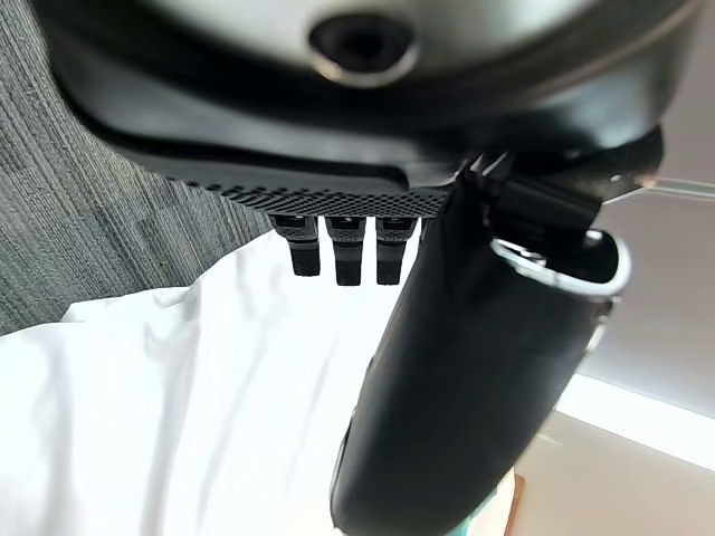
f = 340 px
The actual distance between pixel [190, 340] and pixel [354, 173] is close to 28.5 cm.
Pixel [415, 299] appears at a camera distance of 6.4 cm.
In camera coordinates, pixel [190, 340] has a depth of 29.2 cm.
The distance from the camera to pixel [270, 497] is 23.8 cm.
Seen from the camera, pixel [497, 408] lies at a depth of 6.2 cm.
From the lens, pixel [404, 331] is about 6.5 cm away.
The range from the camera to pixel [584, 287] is 5.3 cm.
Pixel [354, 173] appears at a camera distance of 6.3 cm.
